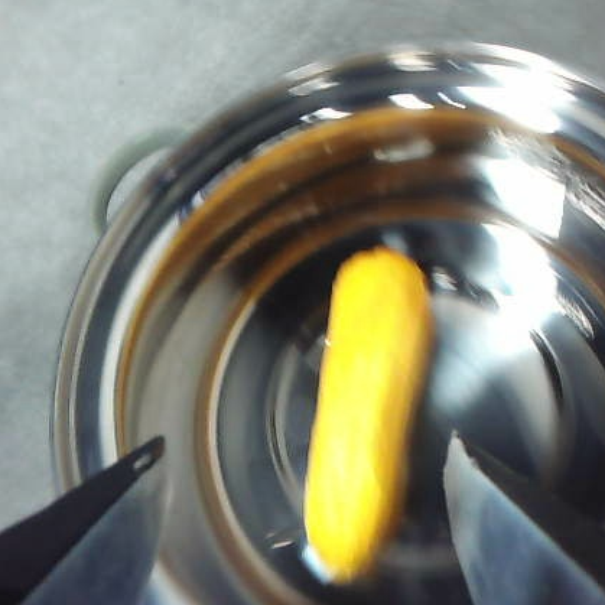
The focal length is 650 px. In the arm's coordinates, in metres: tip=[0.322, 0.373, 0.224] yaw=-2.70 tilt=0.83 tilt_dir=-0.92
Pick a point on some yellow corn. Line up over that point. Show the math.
Yellow corn: pixel (368, 402)
Spot straight below the gripper: (382, 537)
Gap right in the picture ≈ -0.001 m
Gap up in the picture ≈ 0.049 m
Picture right, in the arm's axes = (cos(yaw), sin(yaw)) = (cos(-2.70), sin(-2.70)) = (-0.904, -0.427)
Picture up, in the arm's axes = (-sin(yaw), cos(yaw)) = (0.427, -0.904)
Move = gap right × picture right + gap up × picture up = -0.001 × (-0.904, -0.427) + 0.049 × (0.427, -0.904) = (0.022, -0.044) m
New position = tip + move = (0.322, 0.373) + (0.022, -0.044) = (0.344, 0.329) m
Distance to move = √(0.022² + (-0.044)²) = 0.049 m
Lined up before the move (within 0.02 m)? 0.049 ≥ 0.02, so no
